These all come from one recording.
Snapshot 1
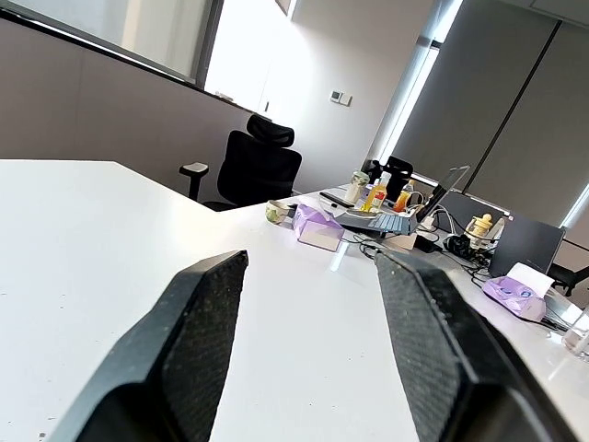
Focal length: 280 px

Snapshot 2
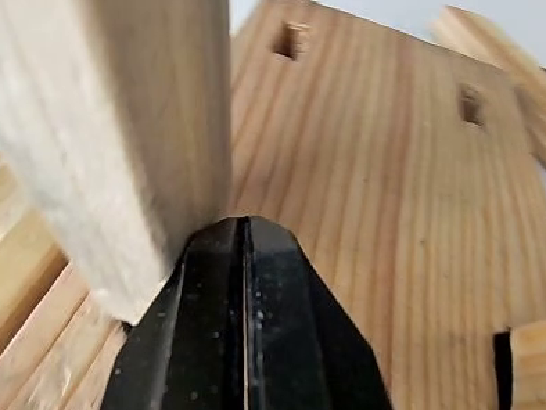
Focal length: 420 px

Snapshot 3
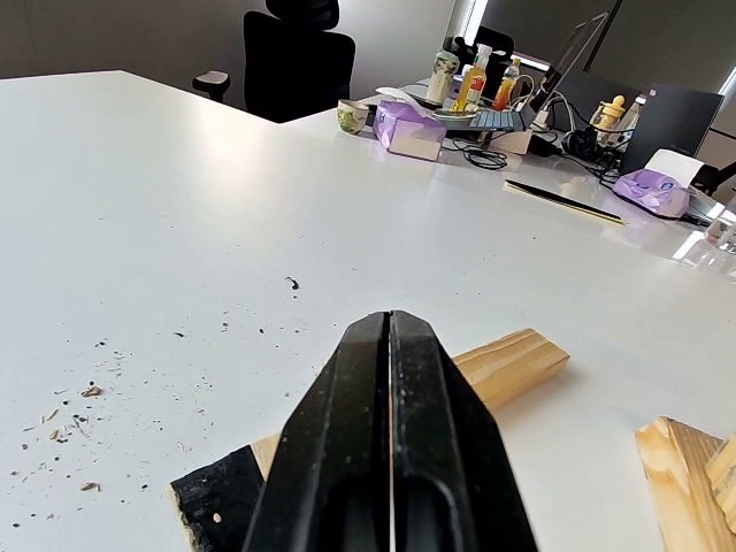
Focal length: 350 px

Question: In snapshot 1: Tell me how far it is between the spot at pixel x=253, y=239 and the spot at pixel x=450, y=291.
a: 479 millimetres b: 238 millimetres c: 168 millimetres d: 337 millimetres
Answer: a

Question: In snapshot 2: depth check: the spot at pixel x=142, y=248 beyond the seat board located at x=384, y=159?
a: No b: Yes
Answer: a

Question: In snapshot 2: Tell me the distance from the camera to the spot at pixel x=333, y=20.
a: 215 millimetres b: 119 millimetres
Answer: a

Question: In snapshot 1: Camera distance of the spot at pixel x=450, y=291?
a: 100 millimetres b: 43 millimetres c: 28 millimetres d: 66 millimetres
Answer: d

